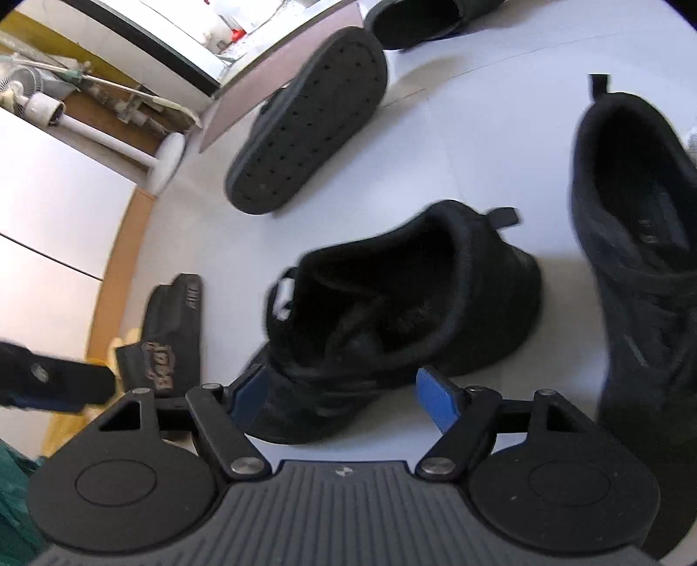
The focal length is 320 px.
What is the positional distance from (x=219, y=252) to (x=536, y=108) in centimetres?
50.3

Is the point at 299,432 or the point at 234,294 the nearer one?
the point at 299,432

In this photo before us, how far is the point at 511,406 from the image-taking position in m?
0.08

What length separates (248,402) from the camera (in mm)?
108

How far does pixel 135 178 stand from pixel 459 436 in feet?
4.13

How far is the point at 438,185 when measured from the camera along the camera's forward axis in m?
0.30

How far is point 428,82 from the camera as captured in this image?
0.36 meters

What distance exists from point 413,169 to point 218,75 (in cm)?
115.7

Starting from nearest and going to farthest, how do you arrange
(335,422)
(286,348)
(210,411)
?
(210,411) → (286,348) → (335,422)

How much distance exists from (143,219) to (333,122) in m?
0.81

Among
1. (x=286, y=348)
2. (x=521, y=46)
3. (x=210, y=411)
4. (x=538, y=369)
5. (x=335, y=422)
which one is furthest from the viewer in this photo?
(x=521, y=46)

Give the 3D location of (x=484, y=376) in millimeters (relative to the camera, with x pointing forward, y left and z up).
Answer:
(222, -104, -61)

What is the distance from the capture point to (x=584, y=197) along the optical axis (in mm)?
135

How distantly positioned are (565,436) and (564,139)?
0.978ft

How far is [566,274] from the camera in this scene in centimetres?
20.6

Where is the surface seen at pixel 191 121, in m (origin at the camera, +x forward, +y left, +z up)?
(0.980, 0.575, 0.647)

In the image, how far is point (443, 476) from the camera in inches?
2.11

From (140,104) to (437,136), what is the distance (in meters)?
1.17

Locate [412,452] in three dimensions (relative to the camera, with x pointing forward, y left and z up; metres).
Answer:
(0.232, -0.053, -0.125)

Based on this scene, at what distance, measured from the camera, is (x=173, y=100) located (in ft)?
3.10

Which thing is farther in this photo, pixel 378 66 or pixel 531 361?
pixel 378 66

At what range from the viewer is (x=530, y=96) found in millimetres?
266

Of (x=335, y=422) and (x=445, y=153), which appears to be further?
(x=445, y=153)
